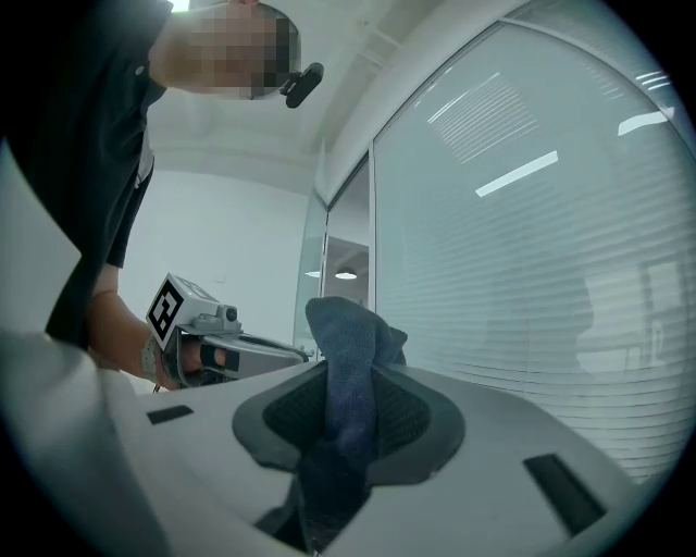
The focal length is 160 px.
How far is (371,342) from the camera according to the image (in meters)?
0.101

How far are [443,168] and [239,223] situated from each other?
1638 mm

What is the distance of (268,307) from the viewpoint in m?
1.346

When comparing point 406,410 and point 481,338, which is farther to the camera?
point 481,338

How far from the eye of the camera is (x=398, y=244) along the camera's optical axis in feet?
2.117

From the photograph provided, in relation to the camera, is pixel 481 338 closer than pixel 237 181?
Yes

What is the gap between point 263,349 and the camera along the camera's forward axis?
5.56 inches

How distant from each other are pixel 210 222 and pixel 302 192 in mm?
1004

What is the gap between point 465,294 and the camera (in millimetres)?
376

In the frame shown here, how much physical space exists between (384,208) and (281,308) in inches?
46.25

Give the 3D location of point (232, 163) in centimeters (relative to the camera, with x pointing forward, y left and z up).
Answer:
(139.6, 131.9, 128.6)

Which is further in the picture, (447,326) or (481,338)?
(447,326)

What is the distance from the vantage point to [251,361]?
0.415 feet

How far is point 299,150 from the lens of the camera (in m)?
1.772

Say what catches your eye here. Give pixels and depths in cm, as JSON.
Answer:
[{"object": "dark blue cloth", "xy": [346, 338], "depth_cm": 10.0}]

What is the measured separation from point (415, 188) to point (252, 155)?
2.016 meters

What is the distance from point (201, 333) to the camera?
12.8 centimetres

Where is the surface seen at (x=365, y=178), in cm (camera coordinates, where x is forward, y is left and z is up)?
(120.1, -13.4, 79.5)
